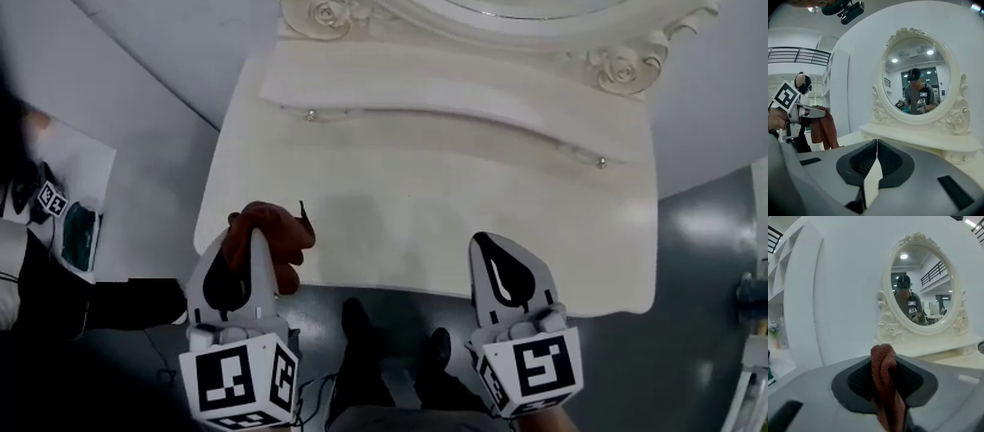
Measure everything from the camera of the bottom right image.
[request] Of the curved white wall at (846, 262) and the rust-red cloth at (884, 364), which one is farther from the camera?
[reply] curved white wall
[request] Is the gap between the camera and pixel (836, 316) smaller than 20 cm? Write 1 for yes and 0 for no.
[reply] 0
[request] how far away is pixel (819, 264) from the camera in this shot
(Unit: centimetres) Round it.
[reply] 51
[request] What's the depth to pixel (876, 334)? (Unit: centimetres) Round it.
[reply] 47
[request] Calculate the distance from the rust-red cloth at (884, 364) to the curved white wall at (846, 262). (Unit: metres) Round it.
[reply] 0.67
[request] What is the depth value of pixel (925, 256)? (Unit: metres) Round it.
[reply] 0.35
